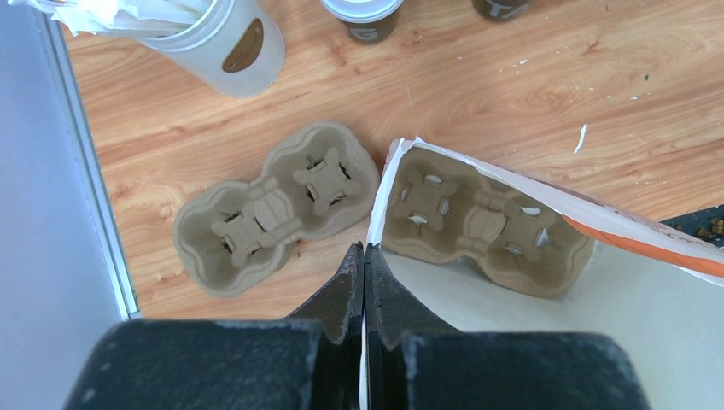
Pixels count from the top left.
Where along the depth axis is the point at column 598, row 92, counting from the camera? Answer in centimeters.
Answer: 40.4
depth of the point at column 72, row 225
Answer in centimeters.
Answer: 47.1
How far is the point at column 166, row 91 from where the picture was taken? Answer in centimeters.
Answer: 44.6
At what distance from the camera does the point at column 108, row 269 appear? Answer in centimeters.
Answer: 48.6
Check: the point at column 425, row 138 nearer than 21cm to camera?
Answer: no
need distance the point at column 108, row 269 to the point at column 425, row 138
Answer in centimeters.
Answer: 44.7
